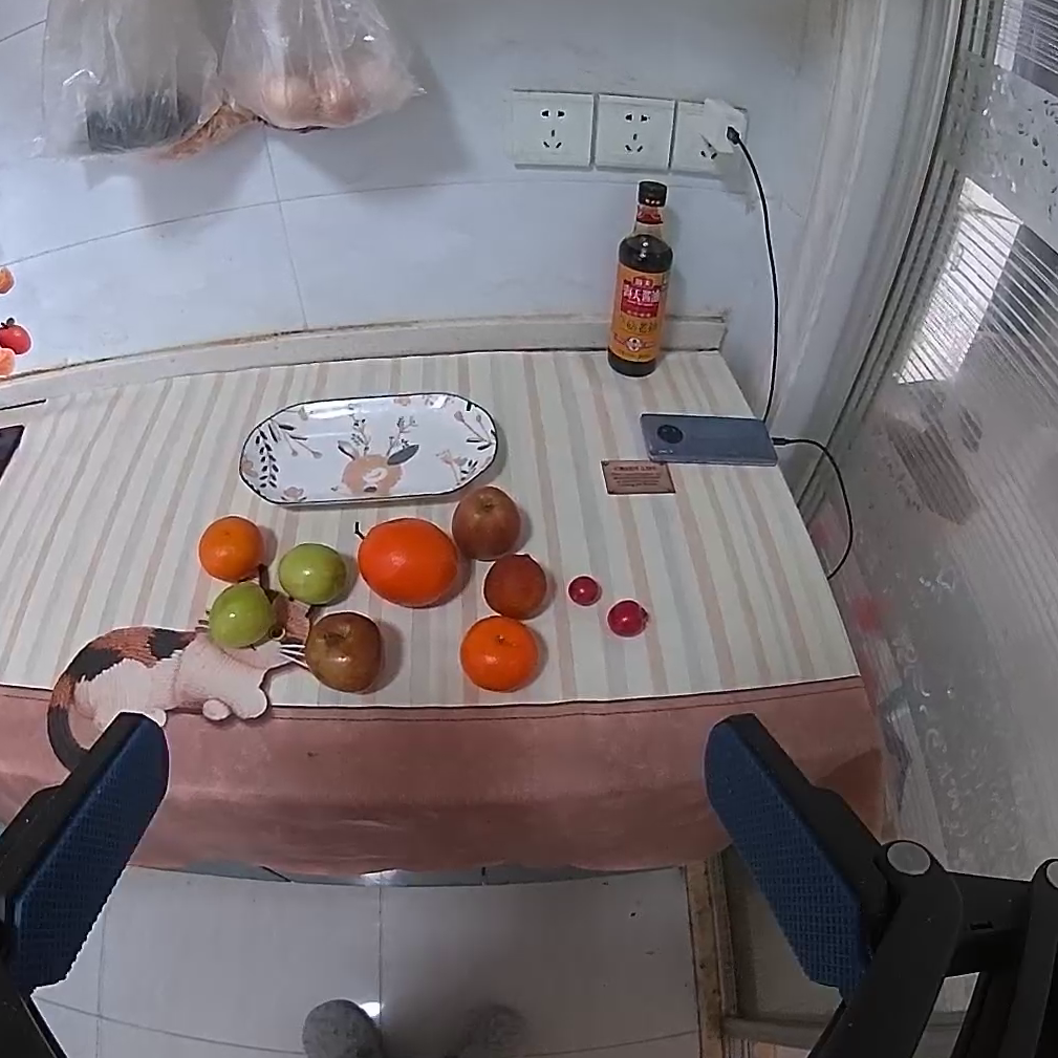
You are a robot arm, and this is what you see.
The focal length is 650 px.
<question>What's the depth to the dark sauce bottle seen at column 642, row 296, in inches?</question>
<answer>about 26.4 inches</answer>
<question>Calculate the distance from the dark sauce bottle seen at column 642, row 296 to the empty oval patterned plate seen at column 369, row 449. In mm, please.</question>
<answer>about 351 millimeters</answer>
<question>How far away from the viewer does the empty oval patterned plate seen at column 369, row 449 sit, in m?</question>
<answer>about 0.695 meters</answer>
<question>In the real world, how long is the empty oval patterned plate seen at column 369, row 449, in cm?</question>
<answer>about 27.9 centimeters</answer>
